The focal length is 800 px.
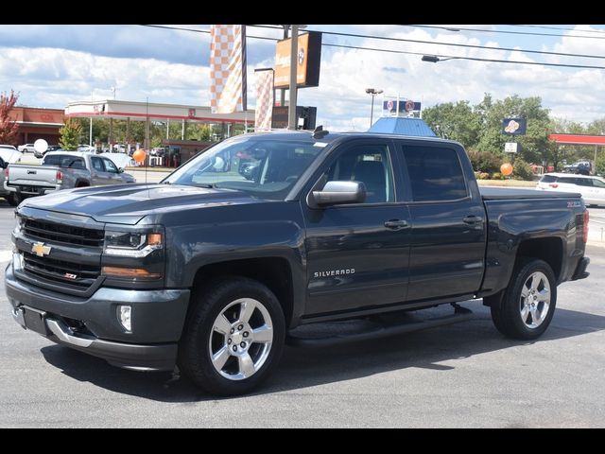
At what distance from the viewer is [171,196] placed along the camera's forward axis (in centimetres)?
591

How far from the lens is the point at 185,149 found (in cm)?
6150

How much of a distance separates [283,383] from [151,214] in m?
1.78

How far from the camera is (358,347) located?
7.55 m

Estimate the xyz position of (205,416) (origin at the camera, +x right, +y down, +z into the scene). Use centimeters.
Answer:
(-64, 125, 527)

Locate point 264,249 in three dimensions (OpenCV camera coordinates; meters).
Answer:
(-0.28, 0.16, 5.77)

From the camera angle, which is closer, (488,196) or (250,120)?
(488,196)

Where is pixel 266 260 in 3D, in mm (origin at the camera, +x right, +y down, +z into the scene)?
(-272, 251, 5957)

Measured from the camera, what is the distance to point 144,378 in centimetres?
613

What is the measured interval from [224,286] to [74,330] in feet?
3.54

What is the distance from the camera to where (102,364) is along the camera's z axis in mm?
6402

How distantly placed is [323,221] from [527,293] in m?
3.04

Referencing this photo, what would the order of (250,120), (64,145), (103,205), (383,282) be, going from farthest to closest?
(64,145)
(250,120)
(383,282)
(103,205)

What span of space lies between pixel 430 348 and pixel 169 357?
10.4 feet

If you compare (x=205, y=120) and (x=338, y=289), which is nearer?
(x=338, y=289)

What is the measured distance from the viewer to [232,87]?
70.9ft

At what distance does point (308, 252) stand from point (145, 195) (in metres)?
1.30

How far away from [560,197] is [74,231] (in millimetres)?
5275

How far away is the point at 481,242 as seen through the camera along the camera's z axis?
7453 millimetres

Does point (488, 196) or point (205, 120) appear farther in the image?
point (205, 120)

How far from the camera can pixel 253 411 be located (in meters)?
5.45

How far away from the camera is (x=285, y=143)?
6824 mm

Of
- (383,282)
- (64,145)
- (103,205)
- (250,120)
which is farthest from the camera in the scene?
(64,145)
